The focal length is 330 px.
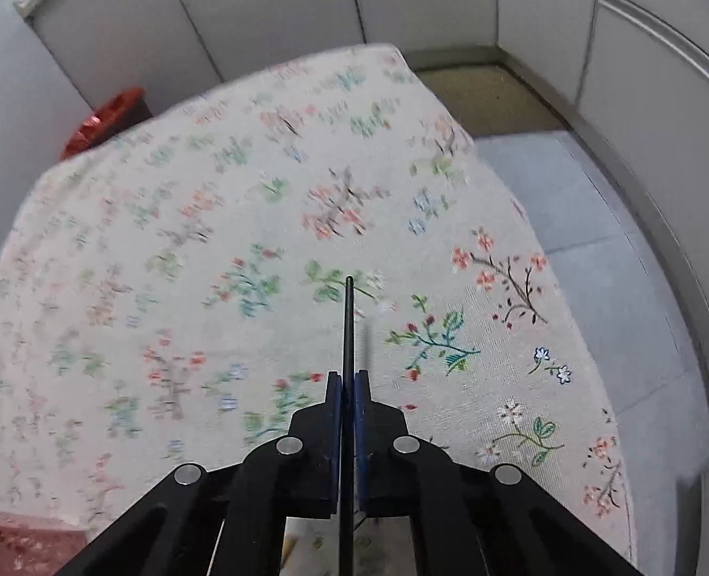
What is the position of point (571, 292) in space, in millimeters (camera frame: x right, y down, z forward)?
(368, 4, 463)

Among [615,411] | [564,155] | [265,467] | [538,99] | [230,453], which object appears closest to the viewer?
[265,467]

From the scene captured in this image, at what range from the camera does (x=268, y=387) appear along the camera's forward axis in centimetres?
16.7

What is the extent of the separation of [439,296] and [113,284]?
0.26m

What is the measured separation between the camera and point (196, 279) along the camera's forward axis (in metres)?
0.21

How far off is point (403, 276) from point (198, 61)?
882mm

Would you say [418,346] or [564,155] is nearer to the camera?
[418,346]

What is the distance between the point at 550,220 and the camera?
529mm

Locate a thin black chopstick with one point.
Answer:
(348, 327)

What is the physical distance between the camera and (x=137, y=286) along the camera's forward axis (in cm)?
22.0

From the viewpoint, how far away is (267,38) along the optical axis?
0.65 m

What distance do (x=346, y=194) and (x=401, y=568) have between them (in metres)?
0.22

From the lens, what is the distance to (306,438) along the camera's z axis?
8.7cm

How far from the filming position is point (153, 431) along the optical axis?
16.7 cm

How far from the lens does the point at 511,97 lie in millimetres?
714

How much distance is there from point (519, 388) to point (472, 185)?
13.0 centimetres

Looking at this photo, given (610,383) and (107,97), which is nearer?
(610,383)

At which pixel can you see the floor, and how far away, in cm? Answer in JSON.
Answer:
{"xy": [609, 253], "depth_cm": 47.6}

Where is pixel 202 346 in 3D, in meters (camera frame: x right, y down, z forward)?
(-0.095, 0.036, 0.186)
